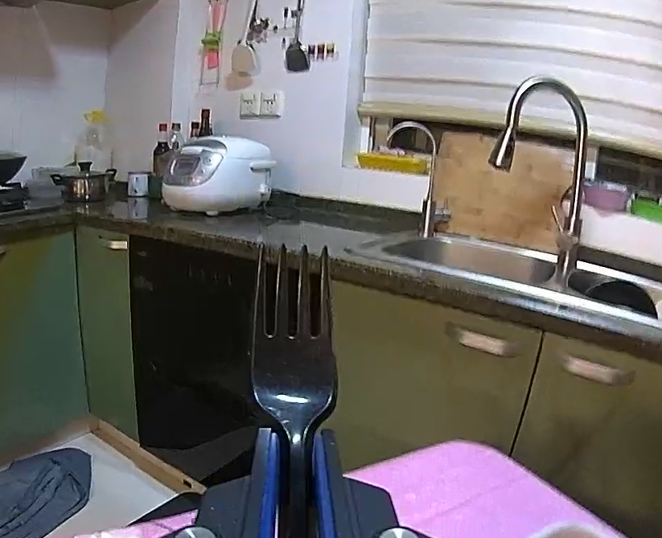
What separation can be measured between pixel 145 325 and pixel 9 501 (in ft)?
2.285

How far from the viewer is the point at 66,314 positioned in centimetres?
137.7

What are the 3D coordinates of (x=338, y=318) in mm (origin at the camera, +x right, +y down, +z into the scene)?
(14, 92, 924)

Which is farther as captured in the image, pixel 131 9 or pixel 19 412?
pixel 131 9

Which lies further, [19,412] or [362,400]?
[19,412]

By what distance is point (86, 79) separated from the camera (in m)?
1.824

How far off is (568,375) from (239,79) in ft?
4.742

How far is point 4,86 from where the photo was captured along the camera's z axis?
59.19 inches

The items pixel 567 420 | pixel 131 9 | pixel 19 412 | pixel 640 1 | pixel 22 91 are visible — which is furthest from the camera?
pixel 131 9

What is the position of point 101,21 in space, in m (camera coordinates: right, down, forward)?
(-0.965, -1.116, 1.812)

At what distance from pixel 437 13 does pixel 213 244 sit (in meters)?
0.976

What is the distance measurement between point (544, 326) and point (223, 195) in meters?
0.876

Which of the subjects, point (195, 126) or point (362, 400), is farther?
point (195, 126)

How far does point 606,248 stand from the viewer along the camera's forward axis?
3.750ft

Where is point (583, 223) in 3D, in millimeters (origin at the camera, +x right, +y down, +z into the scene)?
(657, -131, 1172)

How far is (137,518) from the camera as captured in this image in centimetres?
119.4

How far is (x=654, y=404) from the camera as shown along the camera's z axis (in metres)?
0.634

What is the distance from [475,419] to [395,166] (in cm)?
84.0

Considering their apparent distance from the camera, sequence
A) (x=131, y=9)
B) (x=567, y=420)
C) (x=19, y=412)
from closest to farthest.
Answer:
(x=567, y=420)
(x=19, y=412)
(x=131, y=9)

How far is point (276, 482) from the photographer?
0.097 meters

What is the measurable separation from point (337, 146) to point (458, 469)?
4.038 feet

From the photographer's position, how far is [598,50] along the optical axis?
1130 mm

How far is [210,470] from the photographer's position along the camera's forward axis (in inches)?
48.40
